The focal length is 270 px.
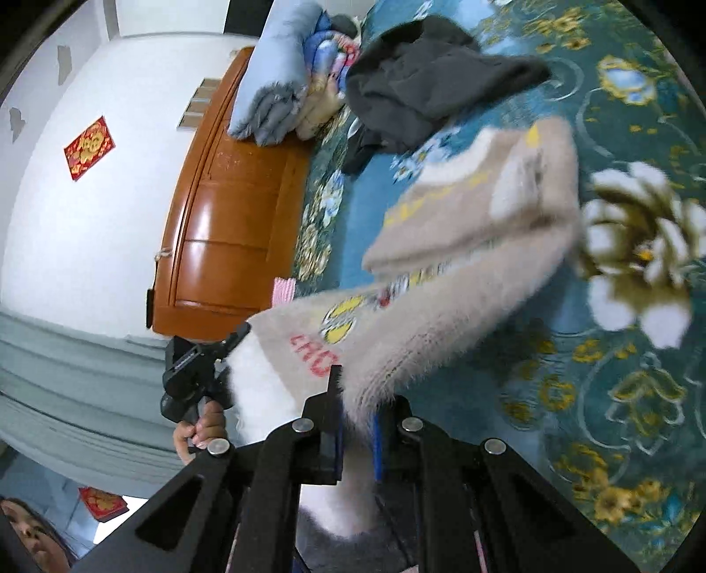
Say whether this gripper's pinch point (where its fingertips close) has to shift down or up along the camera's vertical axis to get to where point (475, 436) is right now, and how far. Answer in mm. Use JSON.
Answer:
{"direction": "down", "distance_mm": 124}

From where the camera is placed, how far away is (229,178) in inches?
41.08

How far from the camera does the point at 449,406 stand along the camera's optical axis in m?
0.322

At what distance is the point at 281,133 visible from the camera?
1.019m

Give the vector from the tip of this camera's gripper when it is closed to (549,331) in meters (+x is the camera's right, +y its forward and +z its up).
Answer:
(0.191, 0.082, 0.008)

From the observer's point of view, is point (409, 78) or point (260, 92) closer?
point (409, 78)

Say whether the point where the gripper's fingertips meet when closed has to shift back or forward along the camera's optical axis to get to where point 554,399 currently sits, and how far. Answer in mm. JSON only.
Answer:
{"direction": "forward", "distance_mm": 64}

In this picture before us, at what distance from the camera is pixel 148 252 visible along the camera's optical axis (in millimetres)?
1041

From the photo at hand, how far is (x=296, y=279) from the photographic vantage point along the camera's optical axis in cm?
108.7

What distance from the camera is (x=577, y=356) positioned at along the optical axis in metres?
0.178

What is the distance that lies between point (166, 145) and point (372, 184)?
1261 millimetres

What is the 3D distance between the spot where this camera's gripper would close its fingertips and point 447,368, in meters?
0.247

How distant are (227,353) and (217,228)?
0.927 metres

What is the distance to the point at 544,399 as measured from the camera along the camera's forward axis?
203mm

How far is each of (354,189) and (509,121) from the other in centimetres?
49.5

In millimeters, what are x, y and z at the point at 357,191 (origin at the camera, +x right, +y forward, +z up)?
(15, 681, 296)

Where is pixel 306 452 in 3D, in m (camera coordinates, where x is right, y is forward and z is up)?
(-0.013, 0.068, -0.043)

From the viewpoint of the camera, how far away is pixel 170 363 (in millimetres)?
309

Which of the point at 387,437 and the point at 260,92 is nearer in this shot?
the point at 387,437

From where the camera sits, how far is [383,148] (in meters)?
0.577

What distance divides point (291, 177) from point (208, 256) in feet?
1.724

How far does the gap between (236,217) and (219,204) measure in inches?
4.01

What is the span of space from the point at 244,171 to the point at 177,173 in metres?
0.411

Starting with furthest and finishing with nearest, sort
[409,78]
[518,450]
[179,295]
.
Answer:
1. [179,295]
2. [409,78]
3. [518,450]

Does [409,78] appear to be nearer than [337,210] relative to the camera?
Yes

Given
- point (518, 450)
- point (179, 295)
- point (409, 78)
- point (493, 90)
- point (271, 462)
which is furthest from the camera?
point (179, 295)

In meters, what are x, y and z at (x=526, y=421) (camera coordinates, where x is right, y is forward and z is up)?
(0.179, 0.217, -0.122)
